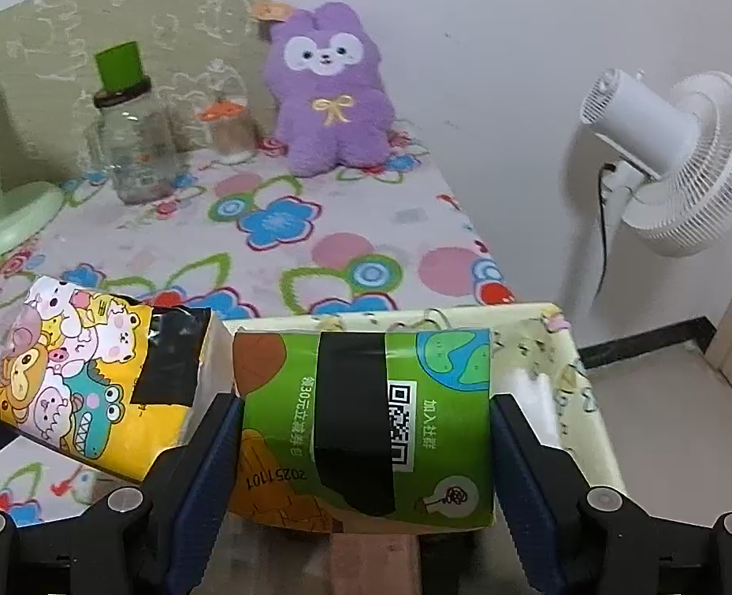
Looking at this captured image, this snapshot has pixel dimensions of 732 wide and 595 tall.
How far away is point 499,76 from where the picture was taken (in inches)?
24.92

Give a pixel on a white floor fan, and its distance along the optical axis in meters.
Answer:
(684,158), 0.524 meters

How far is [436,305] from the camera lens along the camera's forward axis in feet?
1.18

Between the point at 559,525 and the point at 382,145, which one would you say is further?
the point at 382,145

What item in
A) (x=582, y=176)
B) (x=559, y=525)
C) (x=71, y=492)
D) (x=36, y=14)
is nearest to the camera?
(x=559, y=525)

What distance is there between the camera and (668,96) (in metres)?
0.59

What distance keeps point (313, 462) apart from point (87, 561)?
0.06 meters

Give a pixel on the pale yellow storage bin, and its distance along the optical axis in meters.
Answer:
(594, 426), 0.163 meters

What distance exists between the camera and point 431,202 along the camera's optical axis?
0.47m

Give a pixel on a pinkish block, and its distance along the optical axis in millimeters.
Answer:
(375, 585), 178 millimeters

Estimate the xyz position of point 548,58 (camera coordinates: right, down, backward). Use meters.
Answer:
(0.271, -0.351, -0.622)

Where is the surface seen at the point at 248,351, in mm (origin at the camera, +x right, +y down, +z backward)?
(-31, 15, -126)

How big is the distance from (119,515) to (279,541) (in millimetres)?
159

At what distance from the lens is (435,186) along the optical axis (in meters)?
0.49

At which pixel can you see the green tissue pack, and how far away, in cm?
[363, 426], 10.7 cm

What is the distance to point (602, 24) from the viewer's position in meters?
0.59

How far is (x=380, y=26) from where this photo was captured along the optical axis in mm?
566

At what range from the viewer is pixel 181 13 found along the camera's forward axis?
51.0 centimetres

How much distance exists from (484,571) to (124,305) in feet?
0.61

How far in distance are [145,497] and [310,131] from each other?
47.9 centimetres
